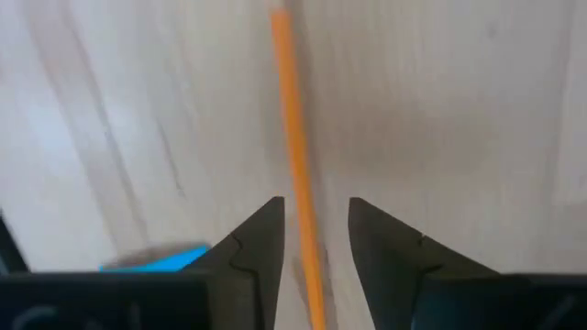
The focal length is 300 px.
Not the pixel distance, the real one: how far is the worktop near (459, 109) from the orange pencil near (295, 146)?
0.066 m.
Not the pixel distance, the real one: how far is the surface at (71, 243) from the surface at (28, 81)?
0.088 m.
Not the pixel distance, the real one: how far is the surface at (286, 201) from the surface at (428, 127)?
0.068 m.
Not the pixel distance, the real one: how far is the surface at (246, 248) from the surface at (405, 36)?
0.094 m.
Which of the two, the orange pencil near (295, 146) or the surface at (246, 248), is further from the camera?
The orange pencil near (295, 146).
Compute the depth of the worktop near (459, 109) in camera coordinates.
0.114 m.
